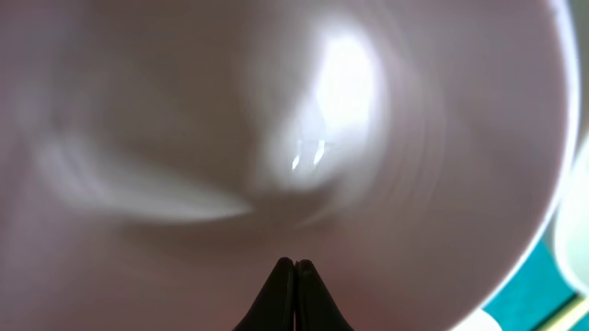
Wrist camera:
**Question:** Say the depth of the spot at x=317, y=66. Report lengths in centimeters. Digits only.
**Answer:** 10.1

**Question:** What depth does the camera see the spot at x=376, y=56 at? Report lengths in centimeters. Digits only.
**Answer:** 9.8

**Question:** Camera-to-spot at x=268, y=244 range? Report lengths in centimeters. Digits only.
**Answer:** 12.3

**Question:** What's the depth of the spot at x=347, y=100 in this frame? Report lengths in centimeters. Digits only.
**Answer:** 10.7

